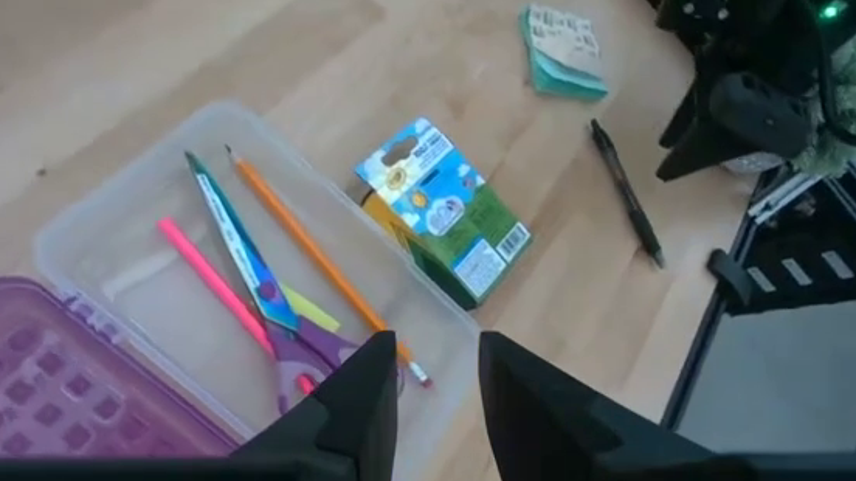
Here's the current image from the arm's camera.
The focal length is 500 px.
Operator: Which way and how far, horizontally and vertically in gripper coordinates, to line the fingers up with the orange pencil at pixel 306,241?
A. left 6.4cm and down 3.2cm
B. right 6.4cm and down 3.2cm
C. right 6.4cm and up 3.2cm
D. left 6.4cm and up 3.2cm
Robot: A
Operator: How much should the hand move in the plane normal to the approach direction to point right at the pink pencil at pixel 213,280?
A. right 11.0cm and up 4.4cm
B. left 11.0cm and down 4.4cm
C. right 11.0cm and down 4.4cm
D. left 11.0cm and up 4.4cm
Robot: B
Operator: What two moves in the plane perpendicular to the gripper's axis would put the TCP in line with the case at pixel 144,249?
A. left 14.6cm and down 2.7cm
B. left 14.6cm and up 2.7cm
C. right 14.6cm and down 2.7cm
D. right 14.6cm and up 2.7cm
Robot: A
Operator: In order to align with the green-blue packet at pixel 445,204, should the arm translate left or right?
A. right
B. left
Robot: A
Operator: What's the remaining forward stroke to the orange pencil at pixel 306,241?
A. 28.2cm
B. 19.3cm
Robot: B
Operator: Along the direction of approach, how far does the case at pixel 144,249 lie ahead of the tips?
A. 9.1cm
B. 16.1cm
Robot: B
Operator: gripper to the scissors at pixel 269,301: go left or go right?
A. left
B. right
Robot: A
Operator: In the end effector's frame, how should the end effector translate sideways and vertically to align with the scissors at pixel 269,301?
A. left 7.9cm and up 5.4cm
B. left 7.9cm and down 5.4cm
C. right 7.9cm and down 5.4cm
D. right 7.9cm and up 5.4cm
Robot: B
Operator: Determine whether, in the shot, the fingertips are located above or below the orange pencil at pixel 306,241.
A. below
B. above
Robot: A
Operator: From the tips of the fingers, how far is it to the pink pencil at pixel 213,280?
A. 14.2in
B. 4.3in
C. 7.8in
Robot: C
